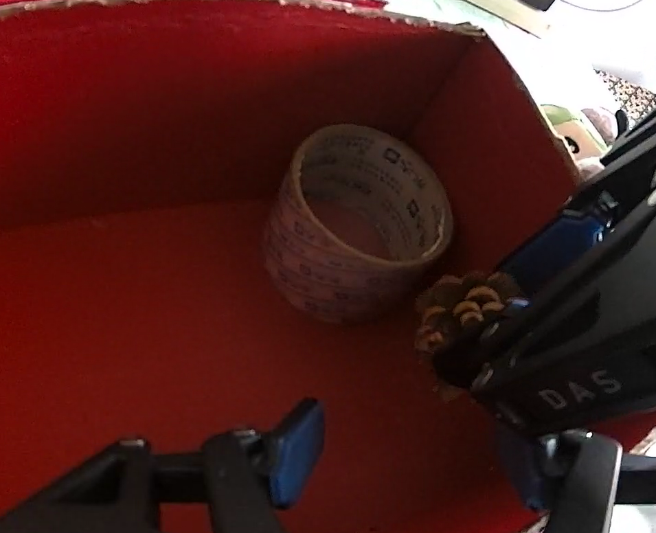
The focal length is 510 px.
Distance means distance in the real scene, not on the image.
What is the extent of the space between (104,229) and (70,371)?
0.07m

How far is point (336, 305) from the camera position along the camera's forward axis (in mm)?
243

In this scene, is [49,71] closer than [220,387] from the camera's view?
Yes

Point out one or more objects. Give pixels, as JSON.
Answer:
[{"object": "cone", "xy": [460, 310]}, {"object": "tape roll", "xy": [357, 235]}]

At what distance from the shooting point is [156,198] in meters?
0.25

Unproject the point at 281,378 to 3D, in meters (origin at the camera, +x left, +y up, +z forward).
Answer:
(0.023, -0.052, 0.236)

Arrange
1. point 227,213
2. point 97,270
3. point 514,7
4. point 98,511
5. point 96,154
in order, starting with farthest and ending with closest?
point 514,7, point 227,213, point 97,270, point 96,154, point 98,511

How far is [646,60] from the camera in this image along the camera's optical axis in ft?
3.20

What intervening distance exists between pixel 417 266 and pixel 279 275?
6.9 centimetres

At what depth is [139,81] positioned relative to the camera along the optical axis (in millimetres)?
181

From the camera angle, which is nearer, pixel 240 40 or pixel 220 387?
pixel 240 40

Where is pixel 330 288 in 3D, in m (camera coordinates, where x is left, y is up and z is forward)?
(-0.001, -0.010, 0.234)

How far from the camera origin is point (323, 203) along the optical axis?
0.30m

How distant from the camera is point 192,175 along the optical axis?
9.72 inches

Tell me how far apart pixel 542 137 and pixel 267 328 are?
15.3 cm

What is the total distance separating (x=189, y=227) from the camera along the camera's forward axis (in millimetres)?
261

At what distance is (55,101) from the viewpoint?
0.17m

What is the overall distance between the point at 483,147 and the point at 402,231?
0.246 ft
